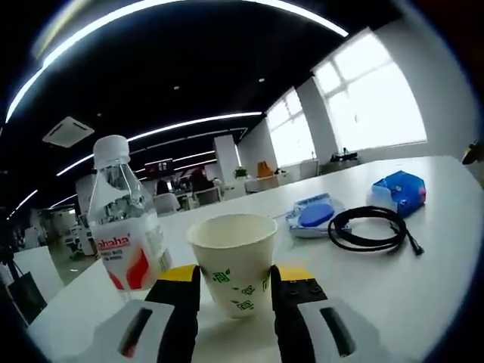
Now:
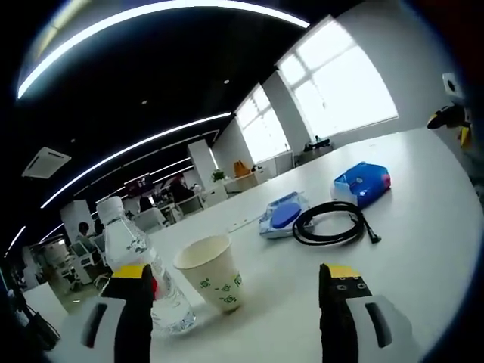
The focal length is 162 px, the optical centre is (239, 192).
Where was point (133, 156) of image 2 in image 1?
[158, 140]
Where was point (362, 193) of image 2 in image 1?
[402, 202]
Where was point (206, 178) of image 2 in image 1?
[227, 174]
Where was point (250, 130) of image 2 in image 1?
[279, 133]
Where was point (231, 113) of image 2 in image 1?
[262, 112]
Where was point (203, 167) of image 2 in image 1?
[226, 162]
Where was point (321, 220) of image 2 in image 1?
[358, 224]
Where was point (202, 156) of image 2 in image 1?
[226, 152]
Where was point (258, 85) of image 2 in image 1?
[292, 88]
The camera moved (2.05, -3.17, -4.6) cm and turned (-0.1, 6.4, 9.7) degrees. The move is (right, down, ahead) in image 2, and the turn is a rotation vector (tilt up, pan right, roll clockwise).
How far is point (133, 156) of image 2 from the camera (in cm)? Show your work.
Match in image 1: (158, 140)
Lens distortion: too large to triangulate
Estimated depth ≈ 426.6 cm
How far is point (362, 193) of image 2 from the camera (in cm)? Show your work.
Match in image 1: (402, 202)
Lens distortion: too large to triangulate
Estimated depth ≈ 24.3 cm
